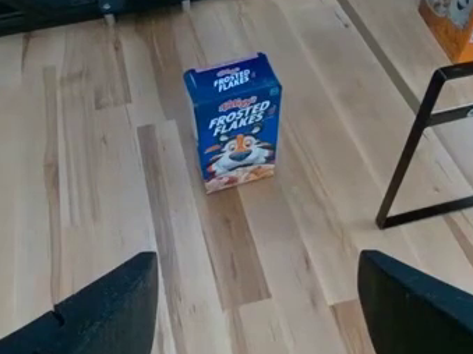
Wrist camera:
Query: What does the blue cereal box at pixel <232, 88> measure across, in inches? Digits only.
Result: 2.9
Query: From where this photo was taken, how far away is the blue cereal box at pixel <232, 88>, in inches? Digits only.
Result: 14.2
